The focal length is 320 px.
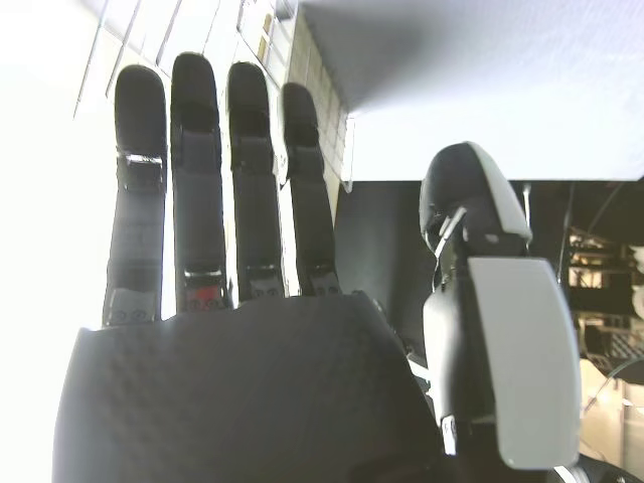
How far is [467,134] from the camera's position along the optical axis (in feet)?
1.32

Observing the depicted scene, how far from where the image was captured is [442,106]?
35.6 centimetres

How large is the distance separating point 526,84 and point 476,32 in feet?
0.29

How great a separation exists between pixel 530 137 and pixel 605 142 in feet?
0.29

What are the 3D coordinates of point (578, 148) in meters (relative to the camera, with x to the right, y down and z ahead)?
(0.326, -0.142, 0.394)

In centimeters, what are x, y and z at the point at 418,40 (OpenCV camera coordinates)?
(8.2, -19.2, 27.4)

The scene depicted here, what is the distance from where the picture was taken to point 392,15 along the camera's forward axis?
25.3cm

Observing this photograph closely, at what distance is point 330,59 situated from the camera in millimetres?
311

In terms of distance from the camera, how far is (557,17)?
0.23 m

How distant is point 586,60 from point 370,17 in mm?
193

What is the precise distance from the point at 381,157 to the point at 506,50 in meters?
0.24

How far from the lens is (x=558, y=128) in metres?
0.36

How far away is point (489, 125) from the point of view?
1.241ft

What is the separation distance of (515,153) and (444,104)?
0.15m

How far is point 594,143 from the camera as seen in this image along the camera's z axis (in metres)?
0.38

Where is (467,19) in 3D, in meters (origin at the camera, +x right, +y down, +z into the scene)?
(0.114, -0.191, 0.245)

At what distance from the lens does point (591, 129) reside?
35.4 centimetres
